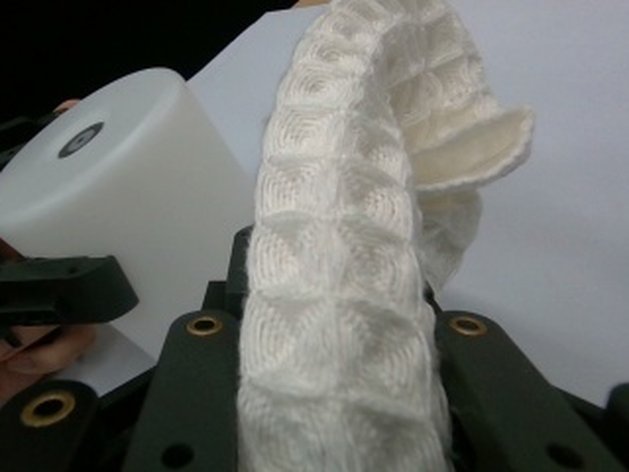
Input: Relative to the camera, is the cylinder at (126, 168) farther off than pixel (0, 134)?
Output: no
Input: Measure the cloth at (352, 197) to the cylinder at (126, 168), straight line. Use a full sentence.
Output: As the crow flies, the cloth at (352, 197) to the cylinder at (126, 168) is 86 mm.
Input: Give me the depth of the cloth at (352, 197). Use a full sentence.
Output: Looking through the camera, the cloth at (352, 197) is about 70 mm away.
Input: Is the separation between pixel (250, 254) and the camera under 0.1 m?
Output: yes
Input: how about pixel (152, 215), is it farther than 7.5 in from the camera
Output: no
